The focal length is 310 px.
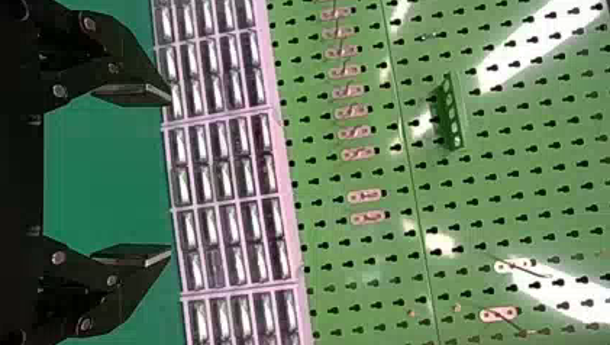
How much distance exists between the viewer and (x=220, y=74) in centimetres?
61.6

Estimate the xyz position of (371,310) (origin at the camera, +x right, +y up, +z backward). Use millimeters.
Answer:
(152, -315, -706)

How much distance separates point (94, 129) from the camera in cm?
43.9

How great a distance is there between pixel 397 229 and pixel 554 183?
361 mm

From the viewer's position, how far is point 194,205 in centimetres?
60.2

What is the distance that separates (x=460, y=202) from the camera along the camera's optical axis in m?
0.706

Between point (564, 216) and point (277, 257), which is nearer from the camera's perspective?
point (277, 257)

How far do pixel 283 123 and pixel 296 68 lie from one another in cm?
14.3

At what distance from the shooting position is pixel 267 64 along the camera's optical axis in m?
0.658

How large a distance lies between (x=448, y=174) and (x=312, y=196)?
0.316m

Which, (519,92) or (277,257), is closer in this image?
(277,257)

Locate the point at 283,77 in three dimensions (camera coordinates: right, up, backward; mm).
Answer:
(-53, 232, -765)

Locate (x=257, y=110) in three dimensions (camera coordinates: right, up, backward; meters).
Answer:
(-0.091, 0.118, -0.602)

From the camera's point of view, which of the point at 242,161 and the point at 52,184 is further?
the point at 242,161

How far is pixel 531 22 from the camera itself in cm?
72.9

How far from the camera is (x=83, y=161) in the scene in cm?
40.8

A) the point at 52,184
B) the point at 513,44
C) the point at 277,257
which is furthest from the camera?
the point at 513,44

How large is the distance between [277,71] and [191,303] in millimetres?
546

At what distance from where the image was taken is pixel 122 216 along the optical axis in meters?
0.469

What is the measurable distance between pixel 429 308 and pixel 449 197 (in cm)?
25.2

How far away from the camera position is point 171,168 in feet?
2.005

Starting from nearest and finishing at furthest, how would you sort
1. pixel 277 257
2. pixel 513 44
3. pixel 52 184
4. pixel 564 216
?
pixel 52 184, pixel 277 257, pixel 564 216, pixel 513 44

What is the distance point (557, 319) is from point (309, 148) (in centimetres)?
66.1
